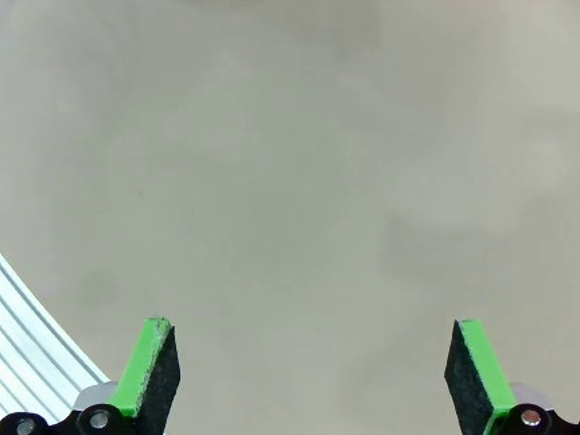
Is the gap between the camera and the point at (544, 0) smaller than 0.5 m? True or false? true
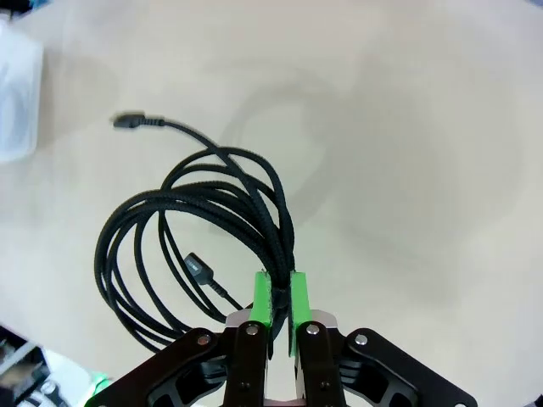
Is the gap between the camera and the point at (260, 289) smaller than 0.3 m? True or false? true
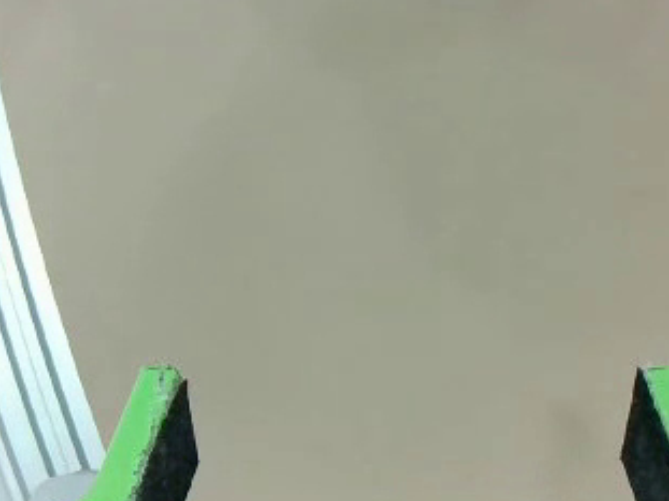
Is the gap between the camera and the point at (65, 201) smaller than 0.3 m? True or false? false
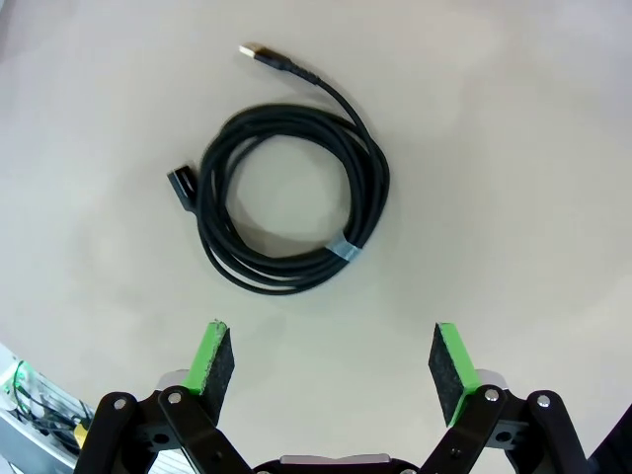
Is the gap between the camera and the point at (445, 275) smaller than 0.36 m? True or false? true
